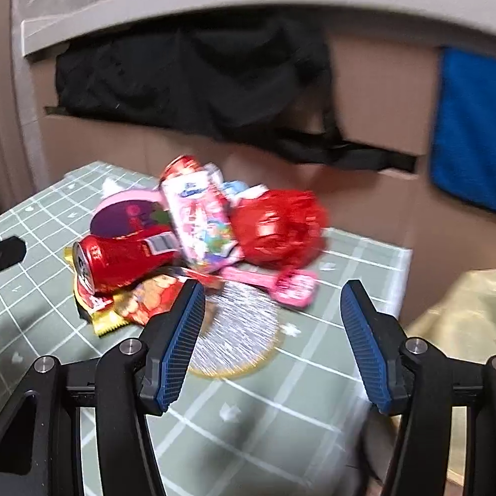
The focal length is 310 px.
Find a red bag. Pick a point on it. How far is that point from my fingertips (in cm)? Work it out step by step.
Where the fingertips would meet: pixel (274, 291), depth ~ 12.9 cm
Red bag: pixel (278, 227), depth ~ 31.6 cm
Ahead = object depth - fingertip depth = 31.6 - 12.9 = 18.7 cm
Right of the fingertips ~ 0.5 cm
Down from the fingertips ~ -1.5 cm
Total distance = sqrt(ahead**2 + right**2 + down**2) = sqrt(18.7**2 + 0.5**2 + (-1.5)**2) = 18.8 cm
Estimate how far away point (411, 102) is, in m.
0.30
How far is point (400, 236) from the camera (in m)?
0.38
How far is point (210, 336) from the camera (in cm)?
24.0
